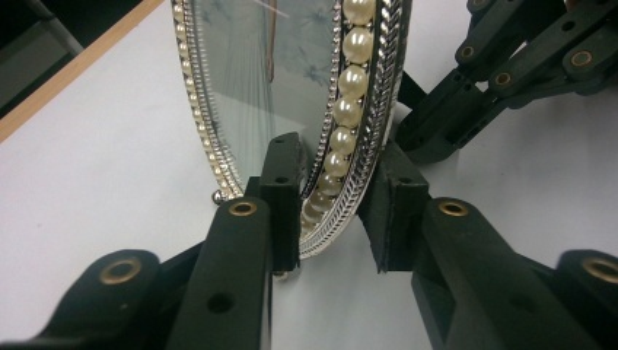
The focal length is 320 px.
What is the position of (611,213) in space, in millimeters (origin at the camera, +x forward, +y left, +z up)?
(135, -130, -17)

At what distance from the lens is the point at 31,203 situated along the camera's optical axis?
0.745 feet

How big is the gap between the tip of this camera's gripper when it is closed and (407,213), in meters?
0.04

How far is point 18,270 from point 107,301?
20.3 centimetres

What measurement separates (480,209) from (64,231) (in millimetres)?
246

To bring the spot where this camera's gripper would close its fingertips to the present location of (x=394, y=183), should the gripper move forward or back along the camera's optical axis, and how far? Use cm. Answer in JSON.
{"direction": "back", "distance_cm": 2.8}

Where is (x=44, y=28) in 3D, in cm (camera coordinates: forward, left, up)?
(145.7, 122.7, 68.1)

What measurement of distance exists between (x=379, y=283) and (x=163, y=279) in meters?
0.10

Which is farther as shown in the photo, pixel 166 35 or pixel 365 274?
pixel 166 35

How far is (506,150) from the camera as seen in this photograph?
0.17 meters

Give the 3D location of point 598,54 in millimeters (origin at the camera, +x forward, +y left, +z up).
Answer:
(102, -94, 39)

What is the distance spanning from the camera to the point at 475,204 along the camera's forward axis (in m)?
0.15

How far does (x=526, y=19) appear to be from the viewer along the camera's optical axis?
12.4 cm

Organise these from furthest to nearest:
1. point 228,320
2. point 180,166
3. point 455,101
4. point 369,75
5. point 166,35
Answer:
point 166,35 > point 180,166 > point 455,101 > point 369,75 > point 228,320

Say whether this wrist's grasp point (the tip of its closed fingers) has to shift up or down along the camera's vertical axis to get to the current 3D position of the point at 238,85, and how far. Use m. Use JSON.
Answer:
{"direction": "up", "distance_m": 0.032}

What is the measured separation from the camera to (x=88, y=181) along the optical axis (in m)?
0.23

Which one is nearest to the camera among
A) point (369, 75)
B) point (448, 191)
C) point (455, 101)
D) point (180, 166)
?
point (369, 75)

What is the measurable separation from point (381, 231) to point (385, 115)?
0.03 meters

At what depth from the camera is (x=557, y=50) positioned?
0.354 feet

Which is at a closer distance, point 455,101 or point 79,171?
point 455,101

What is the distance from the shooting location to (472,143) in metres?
0.17

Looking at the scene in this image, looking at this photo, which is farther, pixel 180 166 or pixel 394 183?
pixel 180 166

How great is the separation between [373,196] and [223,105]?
8.7cm

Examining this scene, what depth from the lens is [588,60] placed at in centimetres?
10.3

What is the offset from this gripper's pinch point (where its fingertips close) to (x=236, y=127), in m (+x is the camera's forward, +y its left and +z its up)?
(0.038, 0.038, 0.017)

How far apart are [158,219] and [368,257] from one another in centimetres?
12.7

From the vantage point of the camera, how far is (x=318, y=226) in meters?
0.10
